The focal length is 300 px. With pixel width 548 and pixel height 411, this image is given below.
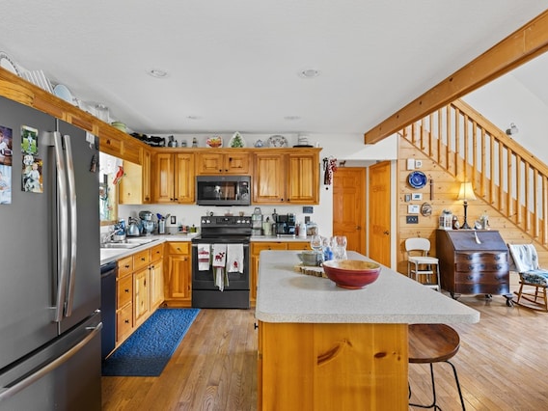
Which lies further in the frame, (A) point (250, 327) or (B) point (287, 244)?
(B) point (287, 244)

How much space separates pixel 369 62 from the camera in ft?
7.80

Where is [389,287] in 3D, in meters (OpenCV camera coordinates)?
(0.59, 0.42, 1.56)

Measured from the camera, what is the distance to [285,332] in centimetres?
120

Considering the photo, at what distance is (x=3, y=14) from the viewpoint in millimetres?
1681

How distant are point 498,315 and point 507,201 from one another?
1.88 metres

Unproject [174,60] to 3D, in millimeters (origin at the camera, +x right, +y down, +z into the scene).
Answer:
(-778, -1127, 2281)

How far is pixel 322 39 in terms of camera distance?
2029 millimetres

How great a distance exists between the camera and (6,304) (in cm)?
113

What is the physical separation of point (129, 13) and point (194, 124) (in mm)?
2395

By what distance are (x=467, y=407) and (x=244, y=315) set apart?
229 centimetres

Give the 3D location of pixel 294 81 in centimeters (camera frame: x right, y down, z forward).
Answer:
(18, -112, 270)

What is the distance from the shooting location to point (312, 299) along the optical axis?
1308 millimetres

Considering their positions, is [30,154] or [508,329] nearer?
[30,154]

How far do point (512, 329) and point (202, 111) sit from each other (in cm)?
422

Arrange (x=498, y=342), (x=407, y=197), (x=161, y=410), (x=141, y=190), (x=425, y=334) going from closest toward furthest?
(x=425, y=334)
(x=161, y=410)
(x=498, y=342)
(x=141, y=190)
(x=407, y=197)

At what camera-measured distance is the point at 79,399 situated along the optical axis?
1520mm

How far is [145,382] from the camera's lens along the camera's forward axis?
220 centimetres

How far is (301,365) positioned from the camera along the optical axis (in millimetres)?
1201

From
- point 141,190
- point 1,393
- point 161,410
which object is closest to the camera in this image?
point 1,393

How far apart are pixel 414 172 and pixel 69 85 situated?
4576 millimetres

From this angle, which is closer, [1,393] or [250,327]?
[1,393]

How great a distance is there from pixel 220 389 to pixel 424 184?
4.09m
